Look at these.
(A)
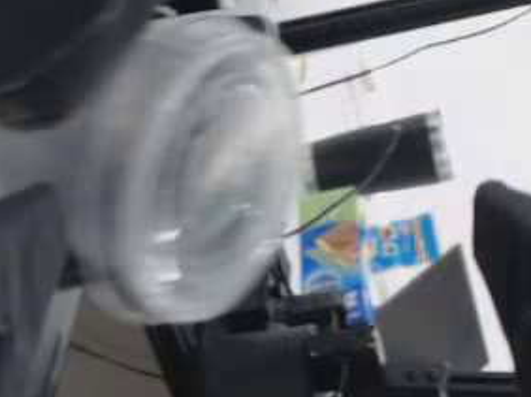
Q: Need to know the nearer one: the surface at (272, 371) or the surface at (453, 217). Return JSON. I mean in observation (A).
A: {"value": "surface at (272, 371)"}
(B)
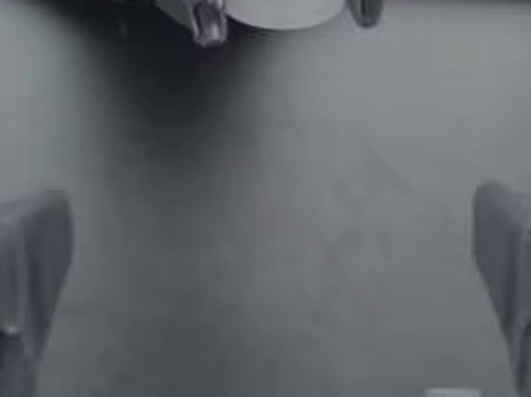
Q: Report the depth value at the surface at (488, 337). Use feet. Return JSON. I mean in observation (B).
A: {"value_ft": 1.4}
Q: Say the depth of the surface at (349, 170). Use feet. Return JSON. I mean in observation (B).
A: {"value_ft": 1.6}
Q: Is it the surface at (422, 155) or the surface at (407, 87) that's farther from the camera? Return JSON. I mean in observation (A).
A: {"value": "surface at (407, 87)"}
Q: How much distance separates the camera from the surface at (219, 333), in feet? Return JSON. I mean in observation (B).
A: {"value_ft": 1.3}
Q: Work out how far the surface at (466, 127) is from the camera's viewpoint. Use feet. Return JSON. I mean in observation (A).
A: {"value_ft": 6.6}
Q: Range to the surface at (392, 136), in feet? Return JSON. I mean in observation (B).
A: {"value_ft": 1.7}
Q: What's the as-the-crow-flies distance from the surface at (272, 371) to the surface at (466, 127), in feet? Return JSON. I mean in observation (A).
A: {"value_ft": 4.3}
